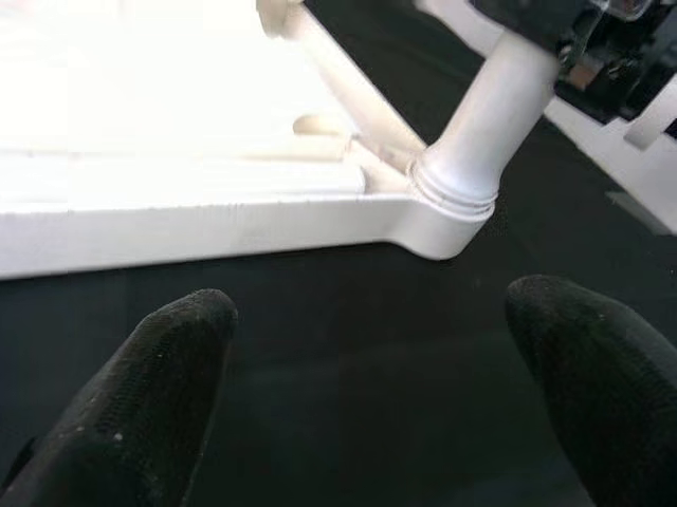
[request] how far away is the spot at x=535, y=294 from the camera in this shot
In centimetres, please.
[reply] 9.1 centimetres
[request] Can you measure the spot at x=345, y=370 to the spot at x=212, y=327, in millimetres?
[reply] 127 millimetres
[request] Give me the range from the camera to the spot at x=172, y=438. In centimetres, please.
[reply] 6.8 centimetres
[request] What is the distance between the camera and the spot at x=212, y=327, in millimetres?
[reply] 86 millimetres
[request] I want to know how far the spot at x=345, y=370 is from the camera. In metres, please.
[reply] 0.203 metres
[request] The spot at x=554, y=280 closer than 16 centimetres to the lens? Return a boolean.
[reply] true
